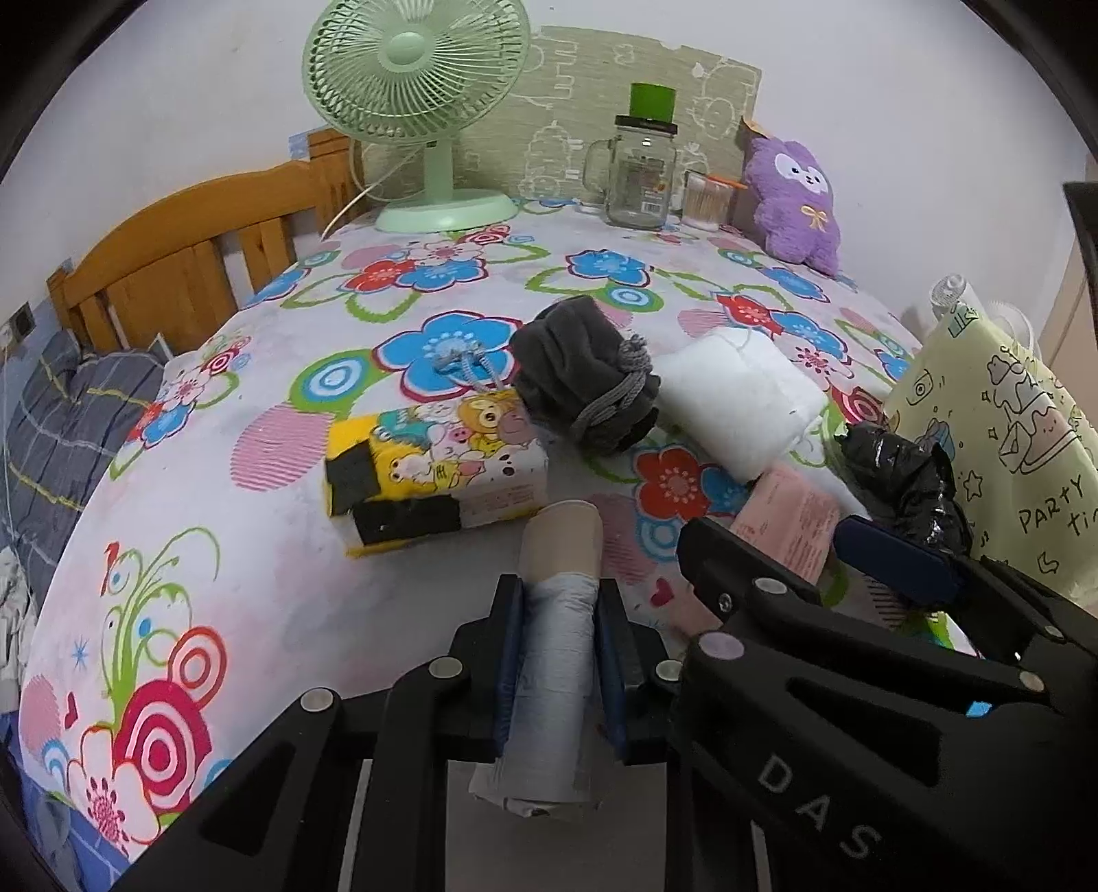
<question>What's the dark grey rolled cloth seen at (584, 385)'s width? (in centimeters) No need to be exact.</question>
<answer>6 centimeters.</answer>
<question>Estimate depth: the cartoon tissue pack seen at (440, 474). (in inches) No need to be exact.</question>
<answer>5 inches.</answer>
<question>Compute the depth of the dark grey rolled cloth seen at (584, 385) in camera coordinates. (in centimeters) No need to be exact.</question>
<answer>15 centimeters.</answer>
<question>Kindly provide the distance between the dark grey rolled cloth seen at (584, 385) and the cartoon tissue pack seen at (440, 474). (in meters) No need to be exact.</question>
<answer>0.06 meters.</answer>
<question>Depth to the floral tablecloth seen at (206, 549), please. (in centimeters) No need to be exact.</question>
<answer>13 centimeters.</answer>
